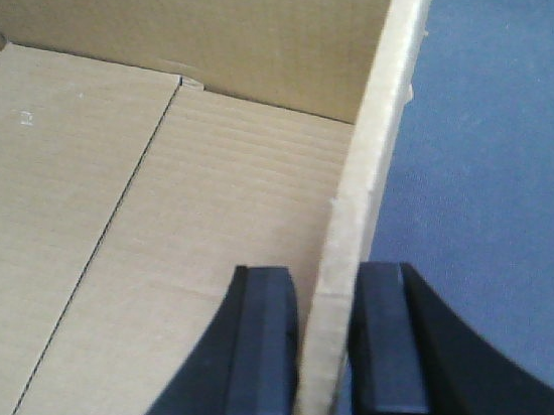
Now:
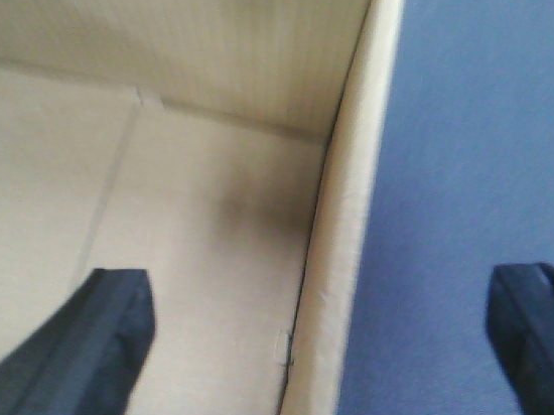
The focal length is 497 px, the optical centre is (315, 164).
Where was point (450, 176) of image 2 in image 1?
[489, 258]
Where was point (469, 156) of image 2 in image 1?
[504, 245]
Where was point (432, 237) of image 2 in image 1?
[474, 302]
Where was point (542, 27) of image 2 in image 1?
out of view
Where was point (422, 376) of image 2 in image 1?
hidden
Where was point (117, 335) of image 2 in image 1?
on the gripper
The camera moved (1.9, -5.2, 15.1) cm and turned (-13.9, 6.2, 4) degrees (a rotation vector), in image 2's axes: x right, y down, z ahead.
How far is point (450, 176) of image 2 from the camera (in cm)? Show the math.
In image 1: (489, 258)
Lens distortion: small
Corrected for the turn = (489, 258) rotated by (13.9, -6.2, -4) degrees = (430, 125)
Shift in y = 125 - 176 = -51 px
Pixels from centre = 125 - 164 = -39 px
Depth = (focal length * move down - pixels from centre * move ahead) / shift = (497 * (-5.2) - (-39) * 15.1) / (-51) = (-2584.4 - (-588.9)) / (-51) = -1995.5 / (-51) = 39.1 cm
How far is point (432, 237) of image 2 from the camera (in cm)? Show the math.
In image 1: (474, 302)
Lens distortion: small
Corrected for the turn = (474, 302) rotated by (13.9, -6.2, -4) degrees = (417, 167)
Shift in y = 167 - 237 = -70 px
Pixels from centre = 167 - 164 = 3 px
Depth = (focal length * move down - pixels from centre * move ahead) / shift = (497 * (-5.2) - 3 * 15.1) / (-70) = (-2584.4 - 45.3) / (-70) = -2629.7 / (-70) = 37.6 cm
